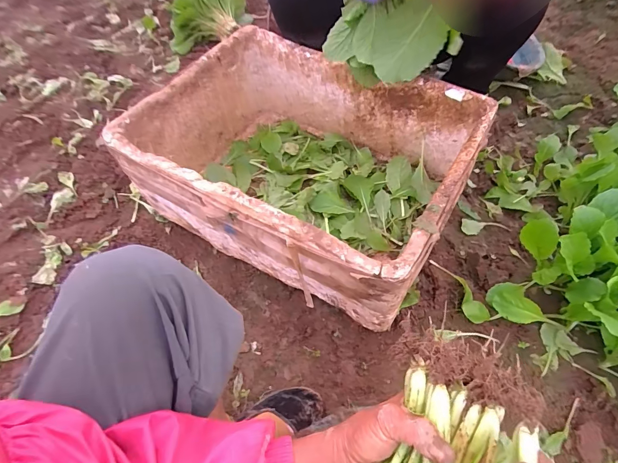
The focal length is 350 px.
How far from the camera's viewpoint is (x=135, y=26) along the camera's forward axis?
4.001 feet

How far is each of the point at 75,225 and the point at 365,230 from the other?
25.53 inches

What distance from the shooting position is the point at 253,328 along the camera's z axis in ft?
2.264

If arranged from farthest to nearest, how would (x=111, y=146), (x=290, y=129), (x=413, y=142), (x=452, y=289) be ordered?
(x=290, y=129) → (x=413, y=142) → (x=452, y=289) → (x=111, y=146)

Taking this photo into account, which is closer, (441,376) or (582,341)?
(441,376)

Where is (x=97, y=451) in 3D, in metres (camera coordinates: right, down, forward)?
(-0.144, 0.152, 0.244)

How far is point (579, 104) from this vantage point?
100.6cm

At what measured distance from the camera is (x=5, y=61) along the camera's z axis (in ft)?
3.727

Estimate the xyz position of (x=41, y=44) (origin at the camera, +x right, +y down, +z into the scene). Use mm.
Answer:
(-843, -594, 1186)

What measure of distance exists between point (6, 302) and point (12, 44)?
0.935 m

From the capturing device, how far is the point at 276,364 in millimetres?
652

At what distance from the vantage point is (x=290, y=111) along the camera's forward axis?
92.7 centimetres

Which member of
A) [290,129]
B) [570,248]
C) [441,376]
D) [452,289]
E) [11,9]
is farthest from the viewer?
[11,9]

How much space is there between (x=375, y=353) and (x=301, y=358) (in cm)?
14.0

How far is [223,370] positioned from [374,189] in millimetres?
512

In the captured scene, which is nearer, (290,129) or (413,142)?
(413,142)

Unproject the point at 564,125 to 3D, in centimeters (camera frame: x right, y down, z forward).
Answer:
(76.3, -31.4, 98.9)

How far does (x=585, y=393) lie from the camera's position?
587 millimetres

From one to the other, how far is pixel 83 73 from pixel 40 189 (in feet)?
1.429

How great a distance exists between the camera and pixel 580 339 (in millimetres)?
637

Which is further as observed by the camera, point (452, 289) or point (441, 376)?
point (452, 289)

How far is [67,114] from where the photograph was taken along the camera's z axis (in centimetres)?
100.8

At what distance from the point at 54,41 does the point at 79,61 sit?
13.2cm
